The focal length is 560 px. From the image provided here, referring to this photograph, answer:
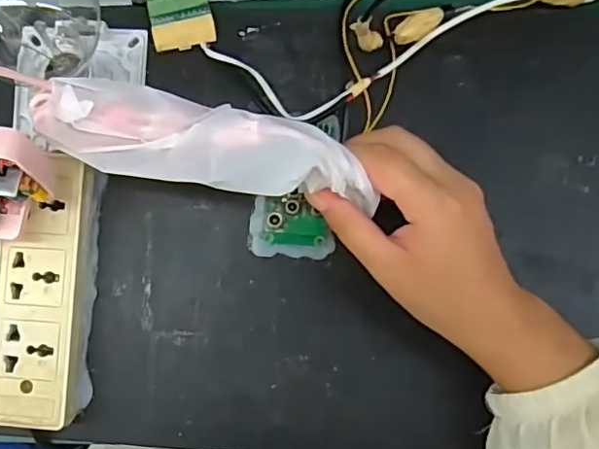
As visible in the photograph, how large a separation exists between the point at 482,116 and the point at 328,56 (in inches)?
4.26

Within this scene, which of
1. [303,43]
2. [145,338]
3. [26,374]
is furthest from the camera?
[303,43]

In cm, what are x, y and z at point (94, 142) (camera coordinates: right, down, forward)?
(-10.7, -4.3, 27.8)

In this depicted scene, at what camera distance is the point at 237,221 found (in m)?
0.363

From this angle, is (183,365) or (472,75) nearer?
(183,365)

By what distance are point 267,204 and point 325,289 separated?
0.216ft

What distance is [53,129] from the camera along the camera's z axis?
264 millimetres

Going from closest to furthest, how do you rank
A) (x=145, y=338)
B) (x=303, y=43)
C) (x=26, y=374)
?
(x=26, y=374), (x=145, y=338), (x=303, y=43)

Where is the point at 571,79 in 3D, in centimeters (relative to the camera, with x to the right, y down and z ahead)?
(16.8, -9.2, 40.2)

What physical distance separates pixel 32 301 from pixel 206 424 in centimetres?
13.5

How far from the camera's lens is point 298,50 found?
0.384m

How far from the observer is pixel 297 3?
1.276 ft

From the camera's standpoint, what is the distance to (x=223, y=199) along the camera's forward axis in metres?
0.363

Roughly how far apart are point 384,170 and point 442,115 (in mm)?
121

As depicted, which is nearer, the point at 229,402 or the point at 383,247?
the point at 383,247

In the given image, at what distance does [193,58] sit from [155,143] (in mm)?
108

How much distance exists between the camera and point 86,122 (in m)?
0.270

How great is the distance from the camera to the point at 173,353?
35.0 cm

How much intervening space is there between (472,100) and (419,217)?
133mm

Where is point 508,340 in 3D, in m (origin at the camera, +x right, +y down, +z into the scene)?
(0.104, 0.061, 0.310)

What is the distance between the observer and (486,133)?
0.398 meters

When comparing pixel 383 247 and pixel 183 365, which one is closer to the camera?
pixel 383 247

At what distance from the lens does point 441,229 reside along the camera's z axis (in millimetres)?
295
